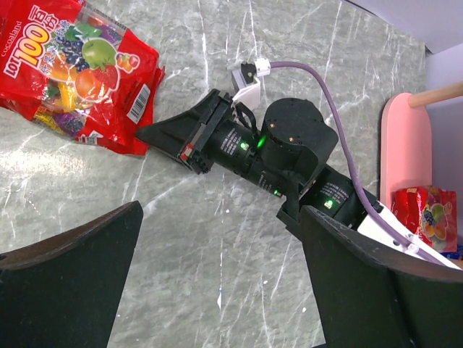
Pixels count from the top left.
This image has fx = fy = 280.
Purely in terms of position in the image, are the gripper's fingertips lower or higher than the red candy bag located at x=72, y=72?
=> Lower
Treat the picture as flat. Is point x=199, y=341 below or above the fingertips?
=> Below
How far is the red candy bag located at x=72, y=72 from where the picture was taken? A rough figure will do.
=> 30 centimeters
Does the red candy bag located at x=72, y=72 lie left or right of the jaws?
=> Left
